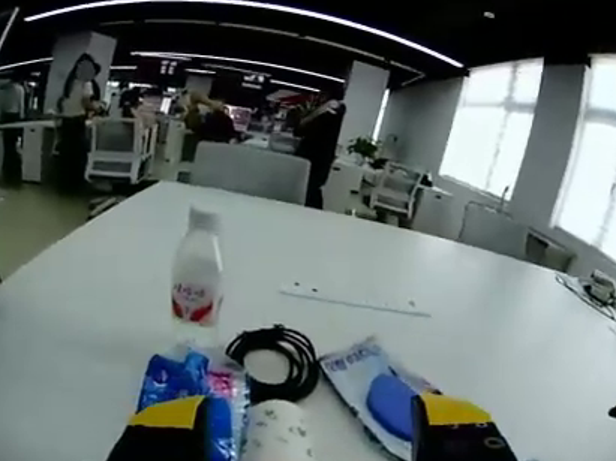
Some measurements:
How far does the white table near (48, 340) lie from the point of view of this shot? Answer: Approx. 0.263 meters.
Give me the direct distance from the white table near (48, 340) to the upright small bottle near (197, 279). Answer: Approx. 0.219 meters.
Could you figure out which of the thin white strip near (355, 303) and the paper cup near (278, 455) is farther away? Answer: The thin white strip.
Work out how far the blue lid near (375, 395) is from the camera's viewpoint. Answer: Approx. 0.316 meters.
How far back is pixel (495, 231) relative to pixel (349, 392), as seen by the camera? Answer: Approx. 1.129 meters.
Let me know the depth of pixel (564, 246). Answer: Approx. 2.064 meters.
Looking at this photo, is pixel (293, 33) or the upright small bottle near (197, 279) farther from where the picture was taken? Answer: Pixel (293, 33).
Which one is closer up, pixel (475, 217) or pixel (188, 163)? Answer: Pixel (475, 217).
